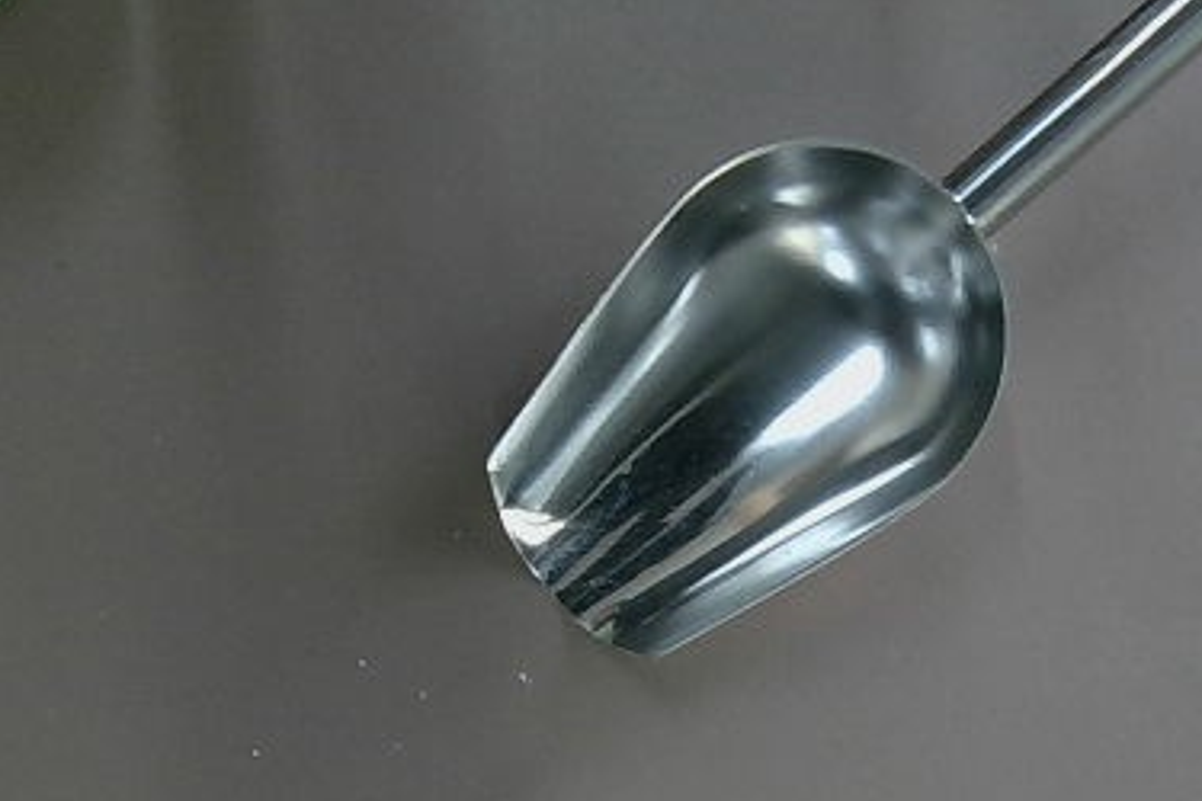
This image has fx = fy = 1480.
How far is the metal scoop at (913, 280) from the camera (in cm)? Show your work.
Real span ≈ 7.9 cm
Opposite edges: (753, 153), (1001, 351)
Span in the image = √((1001 − 753)² + (351 − 153)²) = 317 px
Depth = focal length × real span ÷ span in the image = 1480 × 7.9 ÷ 317 = 36.9 cm
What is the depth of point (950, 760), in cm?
40.3
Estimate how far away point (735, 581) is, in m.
0.380
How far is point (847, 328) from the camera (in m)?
0.380
